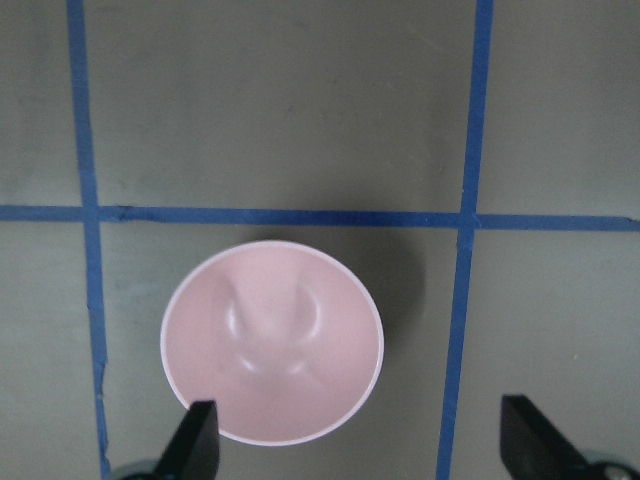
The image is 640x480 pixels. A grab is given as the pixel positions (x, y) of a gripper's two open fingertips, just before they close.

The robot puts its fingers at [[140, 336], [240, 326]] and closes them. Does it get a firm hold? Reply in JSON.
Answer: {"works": true}

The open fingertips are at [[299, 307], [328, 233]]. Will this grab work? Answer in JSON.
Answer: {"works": true}

